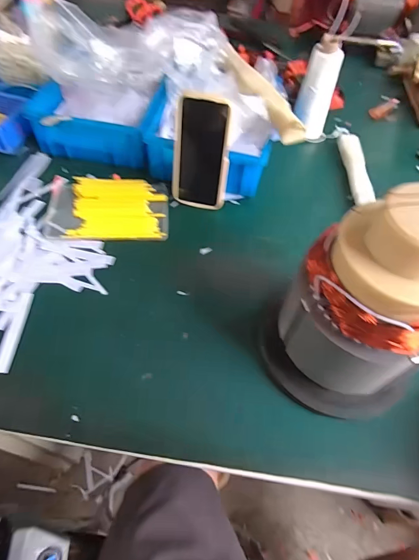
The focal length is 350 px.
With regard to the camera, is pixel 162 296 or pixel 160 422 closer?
pixel 160 422

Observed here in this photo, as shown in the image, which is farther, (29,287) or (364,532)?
(364,532)

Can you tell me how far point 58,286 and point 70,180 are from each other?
0.217 metres

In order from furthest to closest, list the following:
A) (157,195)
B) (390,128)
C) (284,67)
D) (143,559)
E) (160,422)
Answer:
(284,67)
(390,128)
(157,195)
(143,559)
(160,422)

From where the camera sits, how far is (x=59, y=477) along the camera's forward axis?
3.419ft

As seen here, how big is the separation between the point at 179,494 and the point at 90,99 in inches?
26.72

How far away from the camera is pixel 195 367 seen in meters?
0.451

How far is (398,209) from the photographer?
26.3 centimetres

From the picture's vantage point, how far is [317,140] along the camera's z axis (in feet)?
2.420

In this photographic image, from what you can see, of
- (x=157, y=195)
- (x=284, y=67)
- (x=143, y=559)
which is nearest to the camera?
(x=143, y=559)

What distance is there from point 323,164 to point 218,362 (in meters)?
0.519

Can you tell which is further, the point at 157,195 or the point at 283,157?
the point at 283,157

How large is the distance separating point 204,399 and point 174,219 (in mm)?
293

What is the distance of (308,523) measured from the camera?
98.2 cm

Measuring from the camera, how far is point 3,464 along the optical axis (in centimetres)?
107.6

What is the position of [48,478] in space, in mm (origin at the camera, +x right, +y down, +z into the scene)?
(-475, 588, 1045)

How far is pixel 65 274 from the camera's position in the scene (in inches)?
20.16

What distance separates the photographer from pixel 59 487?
104.6cm

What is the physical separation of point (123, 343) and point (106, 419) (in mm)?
92

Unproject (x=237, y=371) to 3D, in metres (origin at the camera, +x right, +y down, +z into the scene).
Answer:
(0.037, 0.117, 0.450)

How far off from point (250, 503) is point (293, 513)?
12.5 cm

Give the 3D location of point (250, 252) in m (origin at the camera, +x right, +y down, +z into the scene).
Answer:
(0.063, -0.041, 0.533)

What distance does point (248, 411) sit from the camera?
1.439 ft
